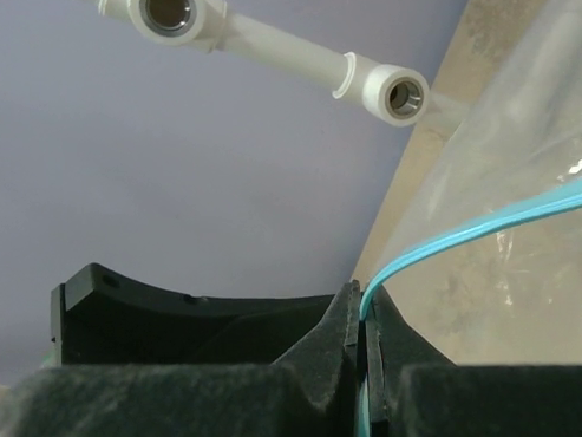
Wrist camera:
**Question:** Estimate, in the real 3D scene, the distance from pixel (364, 105) to pixel (422, 346). Roughly is fine.
**Answer:** 28cm.

**Question:** So how far away from us is pixel (267, 136) in this picture? Roughly is fine.
**Answer:** 59cm.

**Question:** What distance is pixel (422, 346) from the camera at? Roughly is fine.
**Answer:** 9cm.

**Question:** What is the distance between the camera and pixel (4, 327)? Roughly is fine.
**Answer:** 62cm.

**Question:** Tell me the distance between the camera and pixel (194, 45). Roughly is fine.
**Answer:** 31cm.

**Question:** I'm checking: pixel (364, 105) further than 80cm from the camera? (yes/no)
**Answer:** No.

**Question:** What's the range from the camera to pixel (479, 70)? Roughly is fine.
**Answer:** 50cm.

